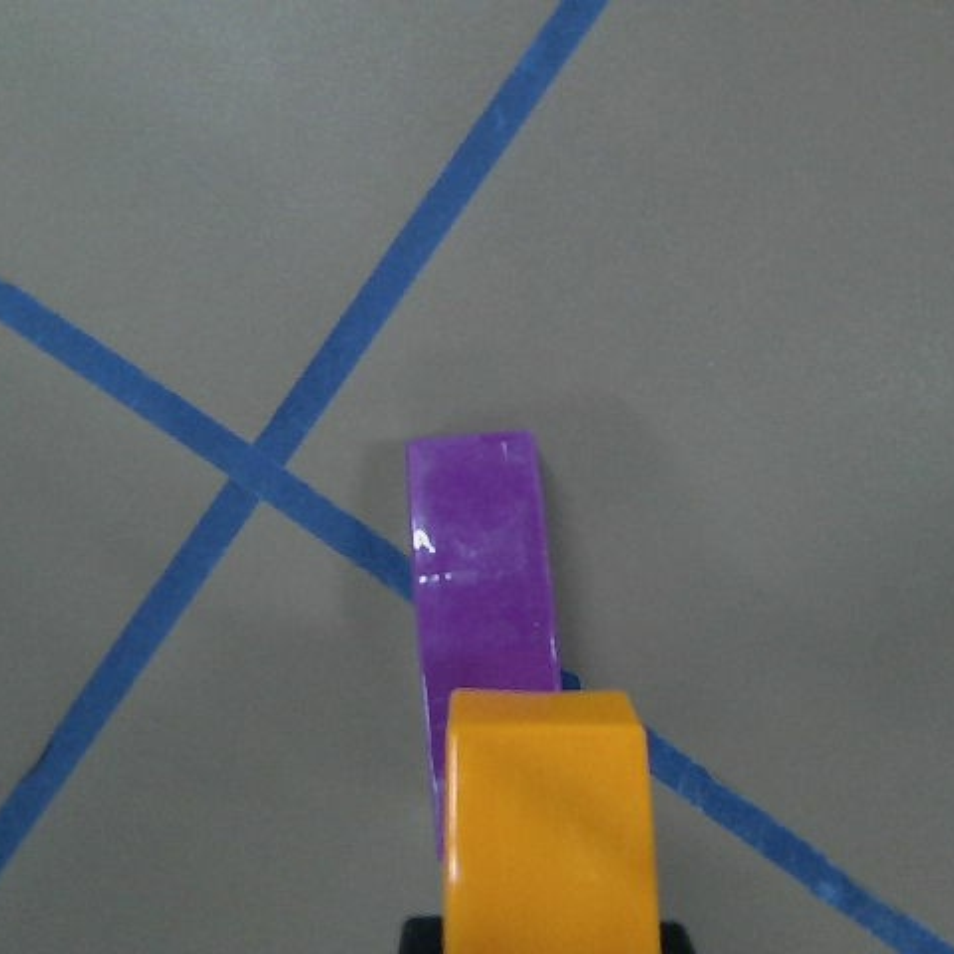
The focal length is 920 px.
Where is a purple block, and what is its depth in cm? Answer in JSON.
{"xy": [481, 567], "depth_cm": 20.6}
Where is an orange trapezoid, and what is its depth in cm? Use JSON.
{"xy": [547, 815], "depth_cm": 14.2}
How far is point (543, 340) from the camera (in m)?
0.234
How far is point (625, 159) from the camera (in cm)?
23.2
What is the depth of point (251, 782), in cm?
23.8
